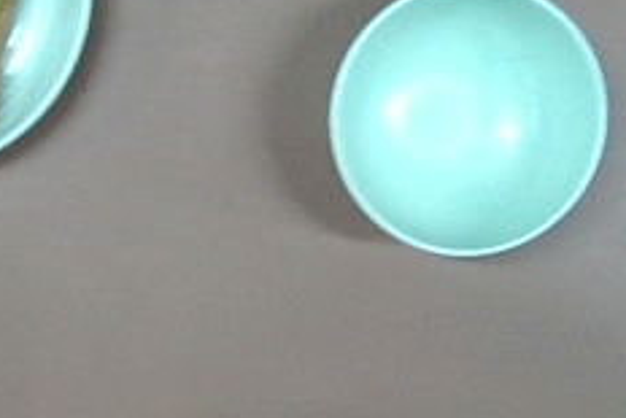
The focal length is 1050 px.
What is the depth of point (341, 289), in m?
0.579
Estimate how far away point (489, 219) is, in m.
0.542
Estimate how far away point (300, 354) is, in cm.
58.4
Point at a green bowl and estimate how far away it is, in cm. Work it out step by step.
Location: (470, 111)
Edges: (330, 117), (605, 117)
Span in pixels = 605 - 330 = 275 px
True span ~ 13.6 cm
Depth = focal length * true span / span in pixels = 1050 * 13.6 / 275 = 51.9 cm
